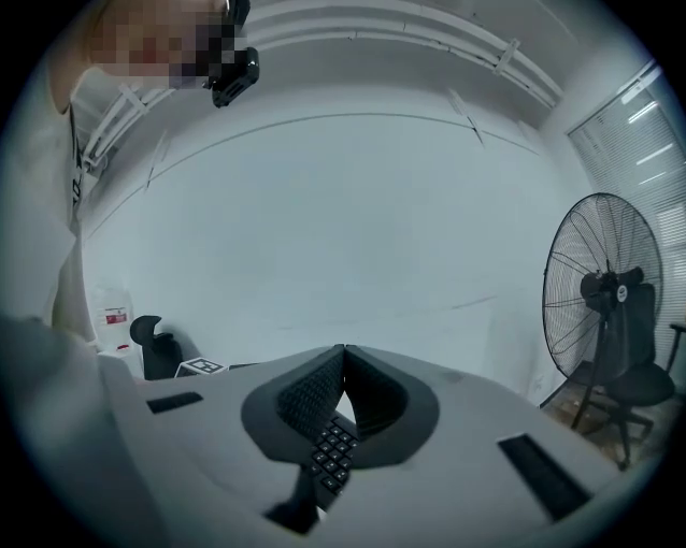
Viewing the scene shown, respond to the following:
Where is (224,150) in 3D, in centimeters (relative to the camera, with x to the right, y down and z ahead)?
(-66.2, -68.0, 64.8)

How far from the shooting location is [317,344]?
0.615 m

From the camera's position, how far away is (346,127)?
655 mm

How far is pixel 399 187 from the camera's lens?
2.105ft

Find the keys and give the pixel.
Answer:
[332, 449]

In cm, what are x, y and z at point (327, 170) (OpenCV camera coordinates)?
(-7.0, -45.9, 64.3)

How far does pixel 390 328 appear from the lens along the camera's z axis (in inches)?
24.37

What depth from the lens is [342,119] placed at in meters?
0.657

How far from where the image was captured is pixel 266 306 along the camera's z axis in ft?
2.033

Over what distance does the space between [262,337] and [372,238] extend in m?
0.610

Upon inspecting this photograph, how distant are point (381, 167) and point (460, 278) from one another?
2.020ft

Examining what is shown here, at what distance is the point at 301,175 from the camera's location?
0.642 meters

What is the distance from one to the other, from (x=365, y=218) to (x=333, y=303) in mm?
362

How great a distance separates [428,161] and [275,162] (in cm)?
73.9

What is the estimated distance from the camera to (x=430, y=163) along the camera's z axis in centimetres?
64.8
